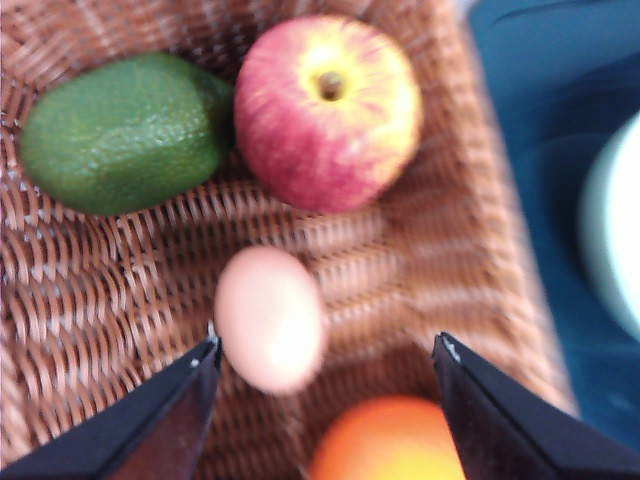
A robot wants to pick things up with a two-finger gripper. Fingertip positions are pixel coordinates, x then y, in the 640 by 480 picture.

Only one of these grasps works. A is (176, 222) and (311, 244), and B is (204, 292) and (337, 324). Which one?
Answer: B

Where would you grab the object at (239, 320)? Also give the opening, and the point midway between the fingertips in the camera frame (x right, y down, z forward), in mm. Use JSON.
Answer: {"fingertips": [[196, 315], [342, 311]], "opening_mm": 66, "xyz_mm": [-28, 34, 206]}

